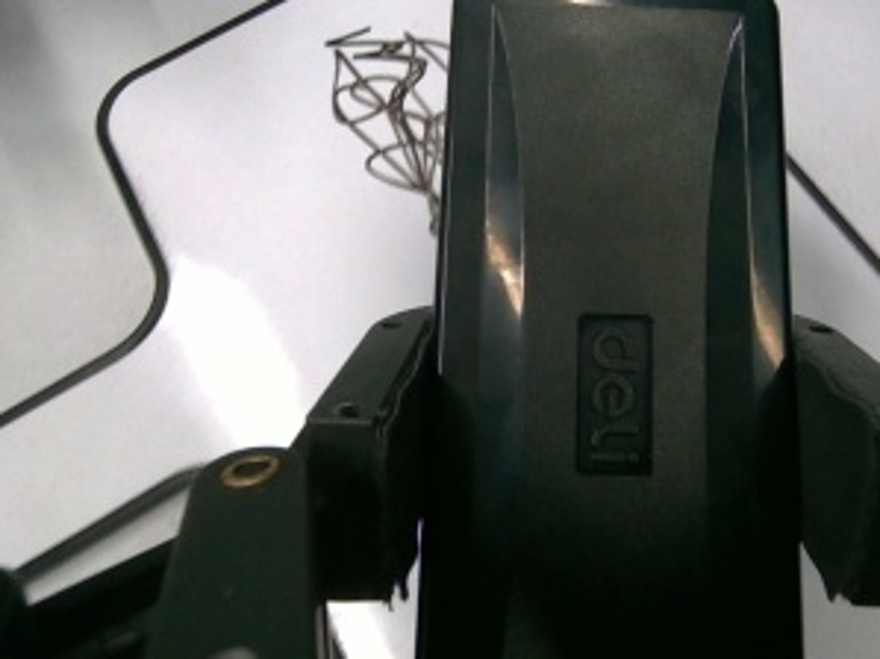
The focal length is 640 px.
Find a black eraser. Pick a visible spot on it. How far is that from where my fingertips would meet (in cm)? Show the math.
Where the fingertips would meet: at (582, 343), depth ≈ 11.2 cm
Black eraser: at (616, 319), depth ≈ 7.4 cm
Forward = object depth - fingertip depth = 7.4 - 11.2 = -3.8 cm
Right of the fingertips ≈ 0.1 cm
Down from the fingertips ≈ -0.5 cm
Distance = sqrt(forward^2 + right^2 + down^2) = sqrt((-3.8)^2 + 0.1^2 + (-0.5)^2) = 3.8 cm
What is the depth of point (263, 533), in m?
0.051
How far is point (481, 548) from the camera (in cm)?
7.0
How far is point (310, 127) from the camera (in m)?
0.186
